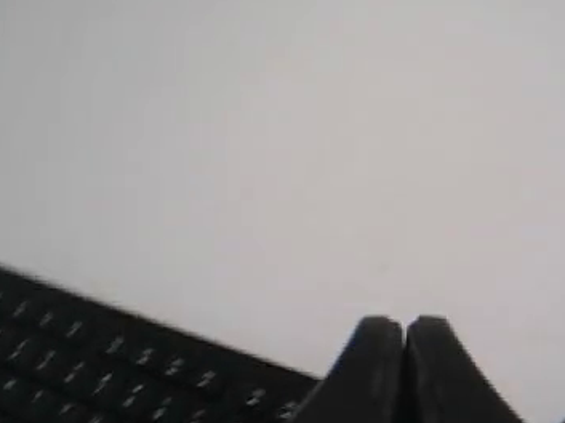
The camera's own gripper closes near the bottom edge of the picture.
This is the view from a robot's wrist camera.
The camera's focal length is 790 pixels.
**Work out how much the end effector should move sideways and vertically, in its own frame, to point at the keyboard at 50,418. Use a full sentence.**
To line the gripper up with the keyboard at 50,418 in its own frame, it should move 162 mm to the left and 158 mm down.

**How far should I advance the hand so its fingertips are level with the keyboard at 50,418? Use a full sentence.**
Moving straight along its axis, the tool tip reaches the level of the keyboard at 50,418 after 219 mm.

